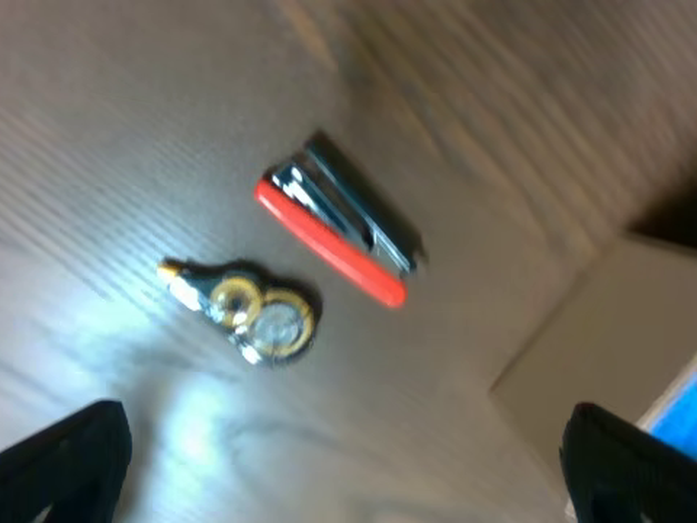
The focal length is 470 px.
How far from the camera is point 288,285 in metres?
0.278

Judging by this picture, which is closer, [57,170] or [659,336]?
[659,336]

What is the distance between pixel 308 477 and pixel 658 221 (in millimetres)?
278

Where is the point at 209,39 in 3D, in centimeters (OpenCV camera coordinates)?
(-7.2, -11.4, 24.1)

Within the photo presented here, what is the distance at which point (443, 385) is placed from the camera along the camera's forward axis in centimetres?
30.7

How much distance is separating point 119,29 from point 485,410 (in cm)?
31.1

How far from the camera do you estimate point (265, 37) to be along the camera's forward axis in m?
0.244

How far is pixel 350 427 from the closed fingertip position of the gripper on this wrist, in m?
0.225

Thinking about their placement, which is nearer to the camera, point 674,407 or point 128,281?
point 128,281

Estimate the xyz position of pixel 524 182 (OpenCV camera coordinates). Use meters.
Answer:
(0.104, -0.047, 0.279)

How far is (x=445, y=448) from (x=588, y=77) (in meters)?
0.247

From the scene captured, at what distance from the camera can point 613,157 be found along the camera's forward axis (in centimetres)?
28.2

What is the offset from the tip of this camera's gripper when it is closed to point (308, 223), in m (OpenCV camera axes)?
(-0.019, -0.054, 0.157)

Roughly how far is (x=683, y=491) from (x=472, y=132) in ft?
0.757

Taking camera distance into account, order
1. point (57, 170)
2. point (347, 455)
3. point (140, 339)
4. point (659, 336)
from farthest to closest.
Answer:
point (347, 455), point (140, 339), point (57, 170), point (659, 336)

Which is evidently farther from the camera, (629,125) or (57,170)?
(629,125)

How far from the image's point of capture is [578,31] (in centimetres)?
26.1

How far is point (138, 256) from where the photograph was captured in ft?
0.867

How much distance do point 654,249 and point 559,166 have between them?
0.227 feet

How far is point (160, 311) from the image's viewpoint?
0.898ft

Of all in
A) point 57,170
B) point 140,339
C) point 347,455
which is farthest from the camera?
point 347,455

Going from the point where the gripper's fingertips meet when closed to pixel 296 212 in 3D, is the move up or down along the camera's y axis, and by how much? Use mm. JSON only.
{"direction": "up", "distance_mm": 60}

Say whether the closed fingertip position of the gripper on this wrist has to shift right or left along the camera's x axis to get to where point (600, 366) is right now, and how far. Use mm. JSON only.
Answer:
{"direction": "right", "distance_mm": 134}

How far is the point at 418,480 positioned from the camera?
32.4 centimetres

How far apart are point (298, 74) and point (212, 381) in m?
0.186

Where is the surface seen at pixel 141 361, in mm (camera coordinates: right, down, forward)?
(-124, 60, 280)

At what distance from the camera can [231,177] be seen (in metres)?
0.259
